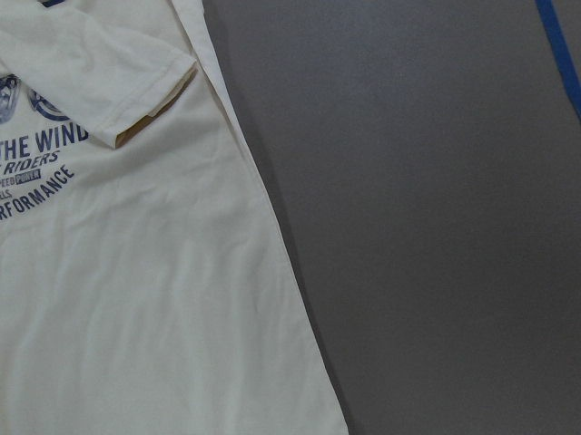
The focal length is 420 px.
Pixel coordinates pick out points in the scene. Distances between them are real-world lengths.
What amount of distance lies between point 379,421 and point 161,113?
247 millimetres

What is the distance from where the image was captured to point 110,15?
0.313 m

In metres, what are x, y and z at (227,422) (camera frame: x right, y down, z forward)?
(-0.040, 0.129, 0.261)

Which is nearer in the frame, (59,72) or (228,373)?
(228,373)

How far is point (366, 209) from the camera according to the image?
10.70 inches

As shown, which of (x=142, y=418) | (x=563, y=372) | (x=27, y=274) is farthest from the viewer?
(x=27, y=274)

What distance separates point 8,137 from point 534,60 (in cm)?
37.0

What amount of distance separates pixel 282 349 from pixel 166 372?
0.077 meters

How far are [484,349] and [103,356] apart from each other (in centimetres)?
24.1

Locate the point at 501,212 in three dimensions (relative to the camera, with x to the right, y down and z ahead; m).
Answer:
(0.131, -0.002, 0.262)

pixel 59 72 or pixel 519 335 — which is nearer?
pixel 519 335

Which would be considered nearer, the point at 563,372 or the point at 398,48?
the point at 563,372

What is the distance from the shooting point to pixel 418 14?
286mm

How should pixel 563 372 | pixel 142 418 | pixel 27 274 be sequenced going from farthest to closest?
pixel 27 274
pixel 142 418
pixel 563 372

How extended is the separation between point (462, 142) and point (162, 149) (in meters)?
0.201

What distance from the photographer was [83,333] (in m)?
0.280

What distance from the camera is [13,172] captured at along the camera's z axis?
297 mm

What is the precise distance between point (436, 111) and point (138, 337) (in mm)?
246

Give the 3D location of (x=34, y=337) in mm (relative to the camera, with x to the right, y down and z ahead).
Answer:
(-174, 82, 283)

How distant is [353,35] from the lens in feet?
0.948

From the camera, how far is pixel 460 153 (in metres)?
0.270

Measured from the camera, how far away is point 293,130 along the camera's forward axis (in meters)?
0.285

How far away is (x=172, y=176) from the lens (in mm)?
289
